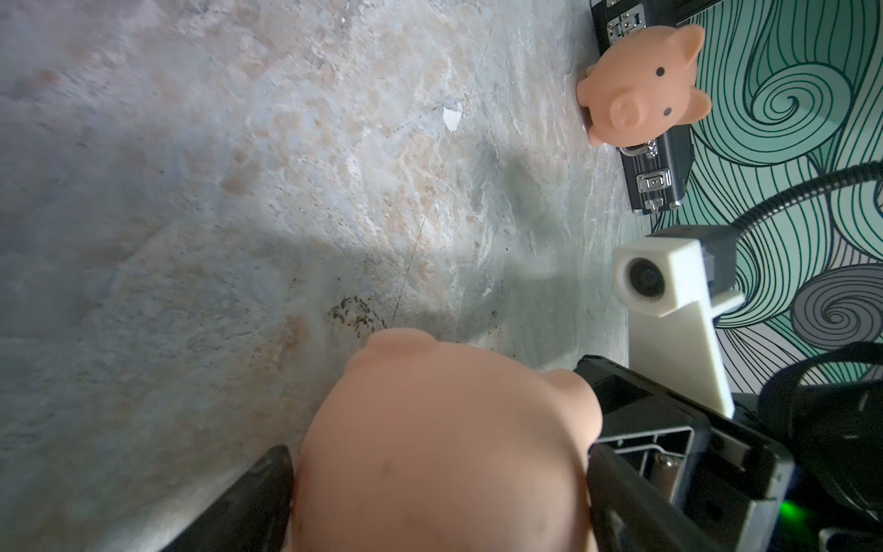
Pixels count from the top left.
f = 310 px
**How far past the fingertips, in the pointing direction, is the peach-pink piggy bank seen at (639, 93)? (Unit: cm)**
29.5

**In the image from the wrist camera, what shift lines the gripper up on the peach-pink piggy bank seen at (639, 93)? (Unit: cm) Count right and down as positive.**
+20.6, -10.7

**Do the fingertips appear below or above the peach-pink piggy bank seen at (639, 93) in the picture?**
below

